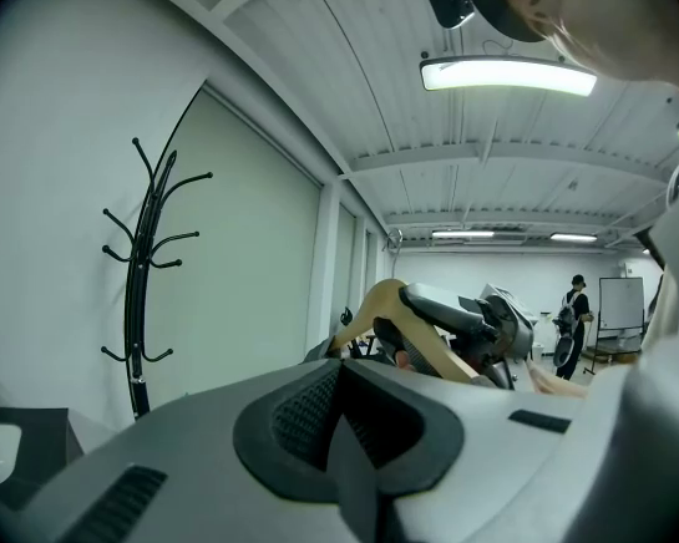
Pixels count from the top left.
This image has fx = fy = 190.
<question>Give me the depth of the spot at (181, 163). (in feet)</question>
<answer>2.6 feet</answer>
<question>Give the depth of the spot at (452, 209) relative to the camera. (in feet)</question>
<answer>9.4 feet</answer>
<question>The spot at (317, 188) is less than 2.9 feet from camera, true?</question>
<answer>nope</answer>
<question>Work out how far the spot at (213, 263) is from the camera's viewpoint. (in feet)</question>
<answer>3.4 feet</answer>
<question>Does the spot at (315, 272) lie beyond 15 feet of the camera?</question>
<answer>nope</answer>
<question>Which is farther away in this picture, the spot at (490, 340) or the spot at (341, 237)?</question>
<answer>the spot at (341, 237)</answer>
